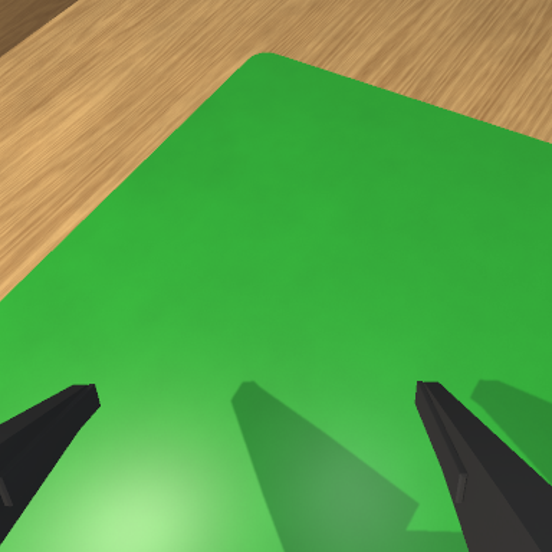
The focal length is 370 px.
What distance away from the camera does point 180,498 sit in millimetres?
154

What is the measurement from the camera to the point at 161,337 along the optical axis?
193 millimetres

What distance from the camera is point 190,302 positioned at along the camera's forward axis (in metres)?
0.199

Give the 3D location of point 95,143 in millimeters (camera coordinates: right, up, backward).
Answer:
(-124, 92, -279)

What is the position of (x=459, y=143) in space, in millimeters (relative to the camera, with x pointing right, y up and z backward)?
(107, 77, -209)

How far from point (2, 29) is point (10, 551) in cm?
46.5

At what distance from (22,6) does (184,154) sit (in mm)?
315

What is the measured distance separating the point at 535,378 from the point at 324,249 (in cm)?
11.5

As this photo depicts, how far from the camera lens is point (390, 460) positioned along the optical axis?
14.2 centimetres

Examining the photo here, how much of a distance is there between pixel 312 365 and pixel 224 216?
104mm

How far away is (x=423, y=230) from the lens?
188 mm

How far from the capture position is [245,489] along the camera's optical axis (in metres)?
0.150

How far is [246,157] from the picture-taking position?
0.787 ft

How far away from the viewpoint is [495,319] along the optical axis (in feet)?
0.518

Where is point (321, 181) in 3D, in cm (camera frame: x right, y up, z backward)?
(2.7, 5.5, -21.8)

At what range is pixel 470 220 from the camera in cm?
18.4
